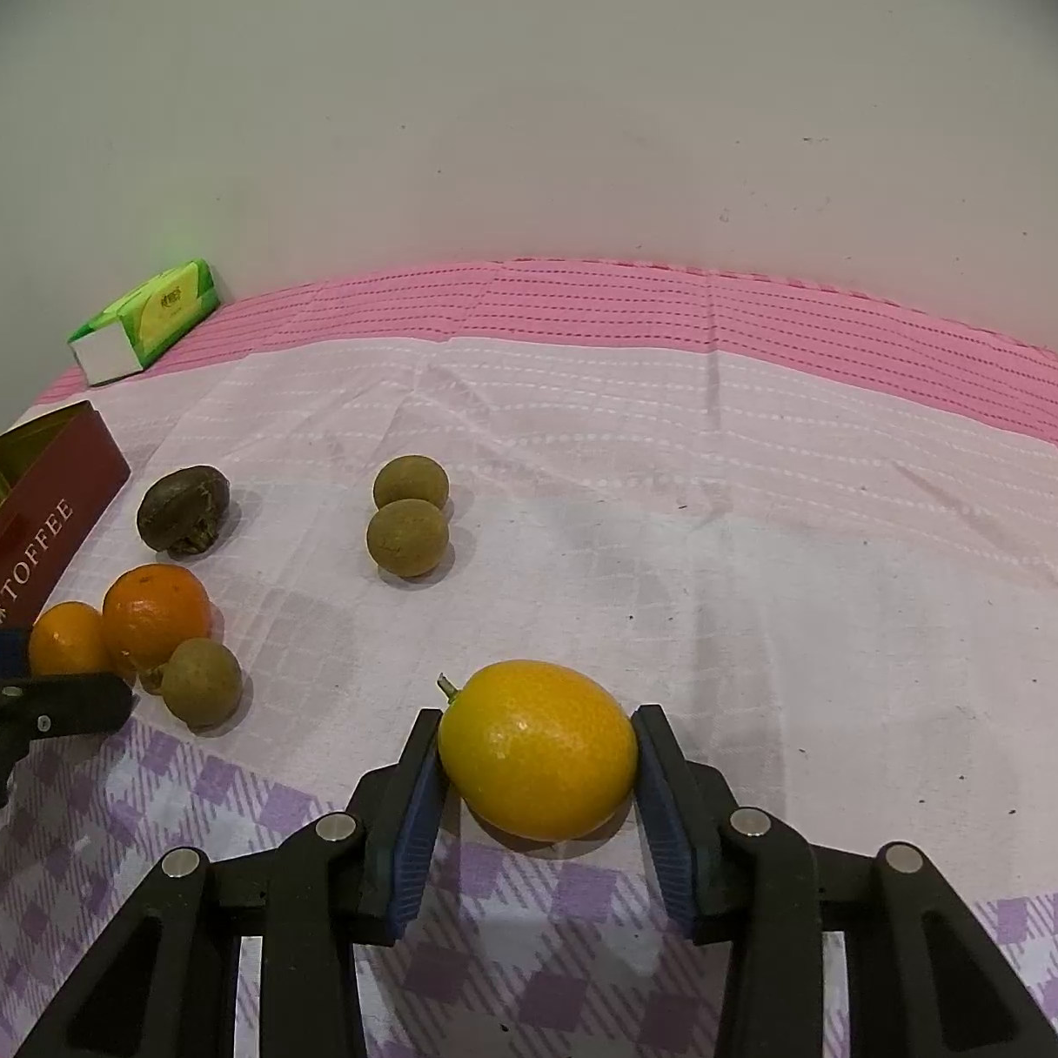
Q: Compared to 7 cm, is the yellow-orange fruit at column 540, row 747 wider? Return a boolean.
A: false
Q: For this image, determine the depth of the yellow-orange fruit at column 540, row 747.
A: 9.5 cm
